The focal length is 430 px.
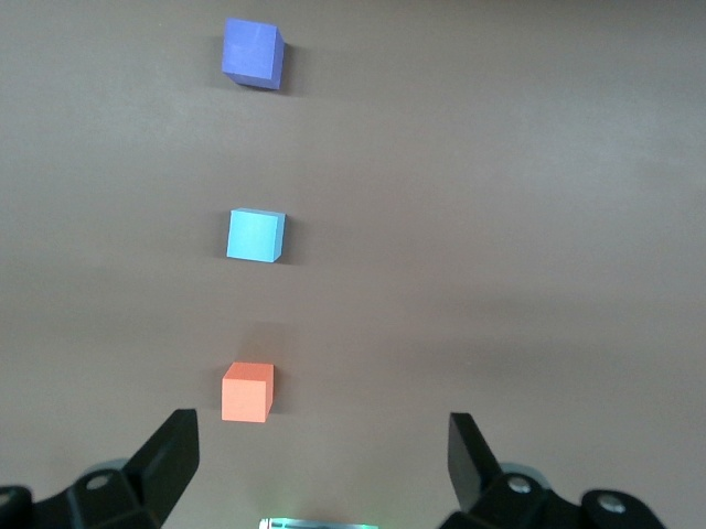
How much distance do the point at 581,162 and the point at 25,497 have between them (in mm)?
659

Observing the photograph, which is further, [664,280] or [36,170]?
[664,280]

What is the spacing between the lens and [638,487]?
697 millimetres

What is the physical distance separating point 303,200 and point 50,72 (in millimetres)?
368

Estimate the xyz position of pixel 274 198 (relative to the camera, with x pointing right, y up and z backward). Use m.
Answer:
(-0.114, 0.094, -0.595)

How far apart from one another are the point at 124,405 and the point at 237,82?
50.5 centimetres

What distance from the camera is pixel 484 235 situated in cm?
61.0

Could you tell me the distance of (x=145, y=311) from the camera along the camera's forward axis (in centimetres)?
62.2

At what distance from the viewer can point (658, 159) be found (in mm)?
593

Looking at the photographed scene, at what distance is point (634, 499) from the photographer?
0.313ft

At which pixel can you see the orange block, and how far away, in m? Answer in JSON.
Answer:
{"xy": [247, 392], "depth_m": 0.589}

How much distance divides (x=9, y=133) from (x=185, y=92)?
0.245 m

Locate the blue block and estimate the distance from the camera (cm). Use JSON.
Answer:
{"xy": [256, 234], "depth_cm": 54.1}

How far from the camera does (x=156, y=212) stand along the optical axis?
594 mm

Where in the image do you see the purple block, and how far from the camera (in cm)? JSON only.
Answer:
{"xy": [254, 52], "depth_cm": 50.0}

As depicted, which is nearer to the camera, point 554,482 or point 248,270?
point 248,270

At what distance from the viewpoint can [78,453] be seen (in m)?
0.663

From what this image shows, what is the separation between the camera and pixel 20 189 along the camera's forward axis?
58.2 cm

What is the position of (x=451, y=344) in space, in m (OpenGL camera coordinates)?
(0.144, -0.118, -0.642)
